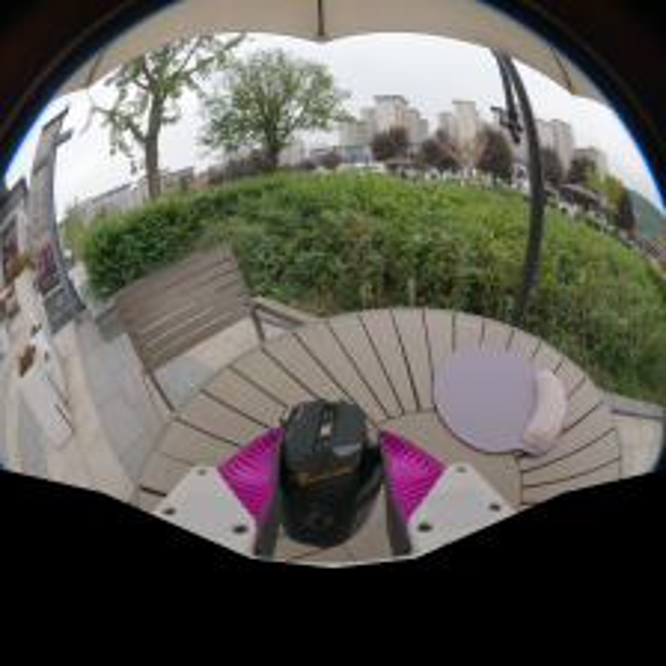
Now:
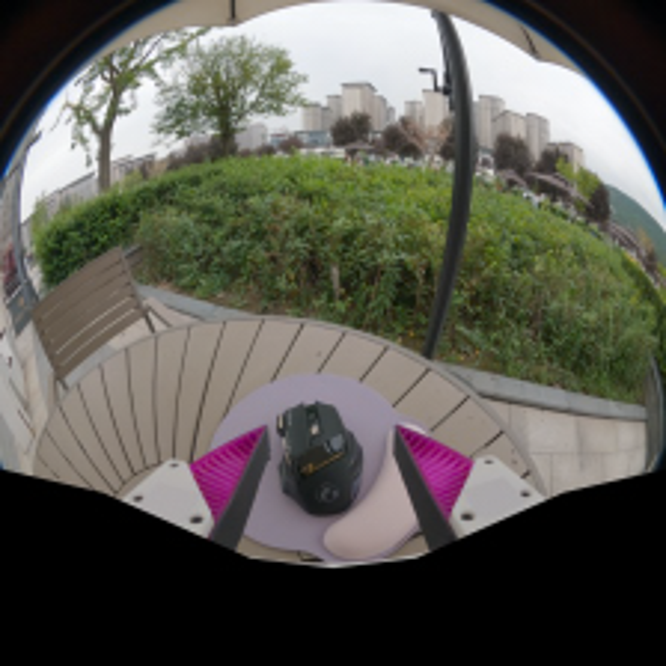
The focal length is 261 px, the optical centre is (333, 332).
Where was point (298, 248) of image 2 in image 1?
[377, 260]
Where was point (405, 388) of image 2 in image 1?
[532, 353]
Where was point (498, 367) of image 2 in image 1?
hidden
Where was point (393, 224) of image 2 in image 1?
[464, 240]
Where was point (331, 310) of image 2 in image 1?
hidden
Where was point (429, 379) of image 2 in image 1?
[542, 349]
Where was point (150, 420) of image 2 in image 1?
[364, 385]
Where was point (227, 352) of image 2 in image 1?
[409, 332]
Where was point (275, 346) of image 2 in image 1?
[444, 329]
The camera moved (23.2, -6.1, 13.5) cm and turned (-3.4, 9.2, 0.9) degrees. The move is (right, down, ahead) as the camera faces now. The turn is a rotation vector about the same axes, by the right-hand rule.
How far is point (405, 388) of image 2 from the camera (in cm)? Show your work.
Same point in image 1: (532, 353)
Lens distortion: too large to triangulate
Depth: about 32.7 cm
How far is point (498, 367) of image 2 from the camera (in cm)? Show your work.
Same point in image 1: hidden, so can't triangulate
Depth: about 138.5 cm
